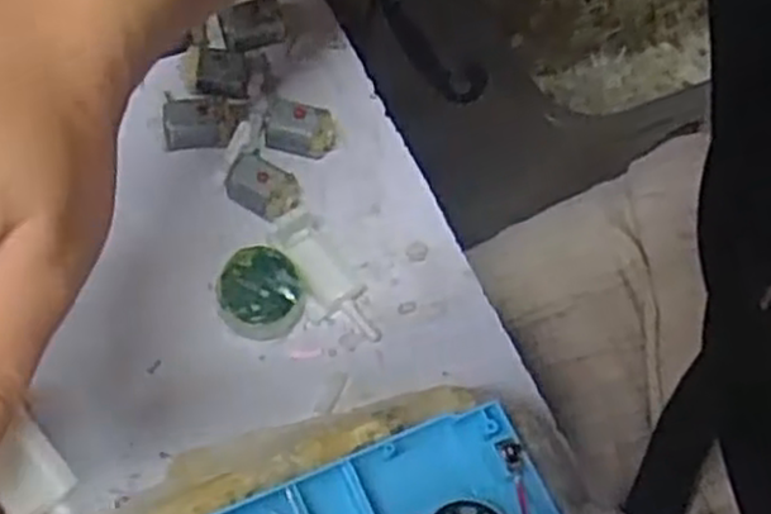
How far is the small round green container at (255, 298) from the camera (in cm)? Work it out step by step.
Endpoints: (260, 244), (260, 340)
Actual size ≈ 3.7 cm
Apparent size = 340 − 244 = 96 px
Focal length ≈ 920 px
Distance = focal length × actual size ÷ apparent size = 920 × 3.7 ÷ 96 = 35.5 cm
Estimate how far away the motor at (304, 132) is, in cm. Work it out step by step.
Endpoints: (262, 120), (337, 138)
Actual size ≈ 3.2 cm
Apparent size = √((337 − 262)² + (138 − 120)²) = 77 px
Distance = focal length × actual size ÷ apparent size = 920 × 3.2 ÷ 77 = 38.2 cm
